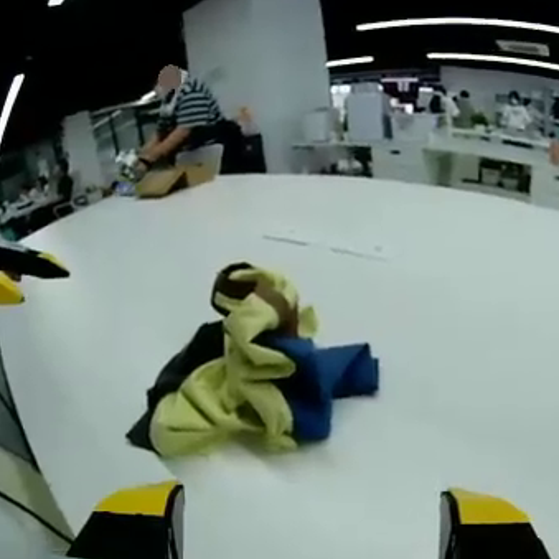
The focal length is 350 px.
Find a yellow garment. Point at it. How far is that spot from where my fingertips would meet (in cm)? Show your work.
Where the fingertips would meet: pixel (332, 467), depth ~ 12.8 cm
Yellow garment: pixel (226, 398), depth ~ 29.1 cm
Forward = object depth - fingertip depth = 29.1 - 12.8 = 16.3 cm
Right of the fingertips ~ -7.8 cm
Down from the fingertips ~ 0.8 cm
Straight-line distance = sqrt(forward**2 + right**2 + down**2) = sqrt(16.3**2 + (-7.8)**2 + 0.8**2) = 18.1 cm
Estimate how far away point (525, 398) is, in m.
0.293
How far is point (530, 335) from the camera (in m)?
0.368
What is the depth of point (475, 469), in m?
0.243
